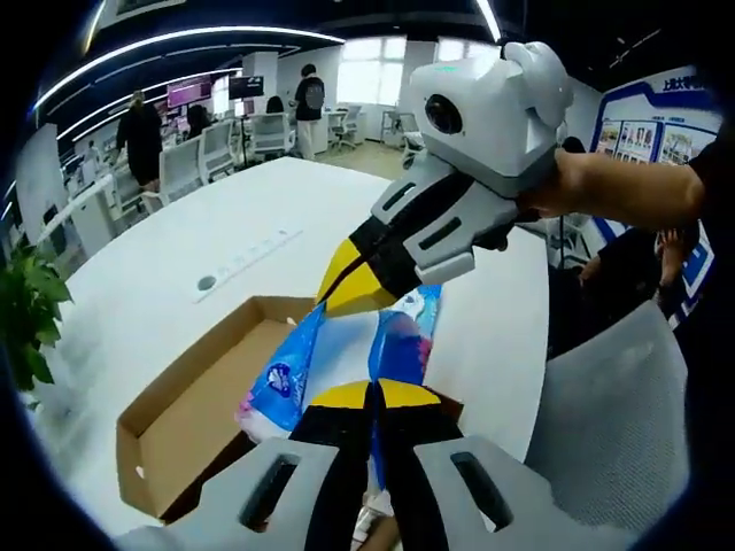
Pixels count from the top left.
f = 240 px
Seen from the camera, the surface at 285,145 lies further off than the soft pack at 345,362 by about 2527 mm.
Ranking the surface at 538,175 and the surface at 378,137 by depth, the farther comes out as the surface at 378,137.
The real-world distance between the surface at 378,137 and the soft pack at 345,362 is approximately 5255 mm.
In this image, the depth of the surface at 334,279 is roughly 147 mm.
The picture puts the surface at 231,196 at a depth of 677 mm.
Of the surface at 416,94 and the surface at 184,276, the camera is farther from the surface at 184,276.
